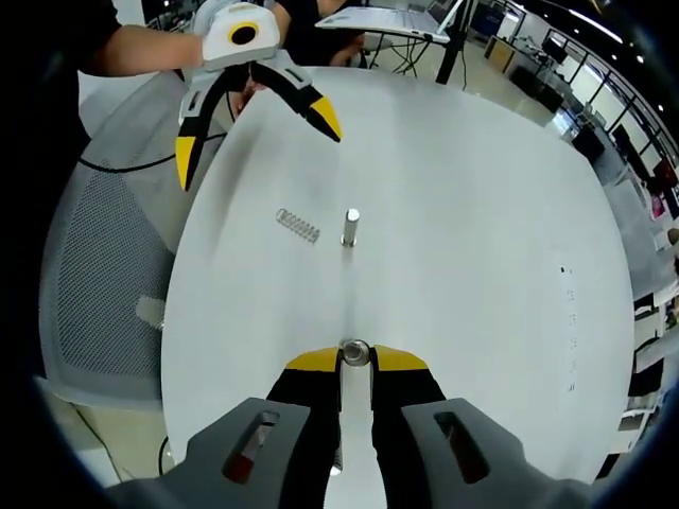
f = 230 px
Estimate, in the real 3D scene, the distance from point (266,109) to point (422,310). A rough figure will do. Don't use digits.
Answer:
forty centimetres
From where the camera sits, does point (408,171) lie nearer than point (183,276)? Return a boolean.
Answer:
false
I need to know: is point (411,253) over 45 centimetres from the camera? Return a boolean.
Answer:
false
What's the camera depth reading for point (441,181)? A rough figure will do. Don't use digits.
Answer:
twenty-nine centimetres
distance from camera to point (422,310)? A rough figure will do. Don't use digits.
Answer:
twenty-two centimetres
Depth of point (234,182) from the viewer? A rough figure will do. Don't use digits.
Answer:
twenty-six centimetres
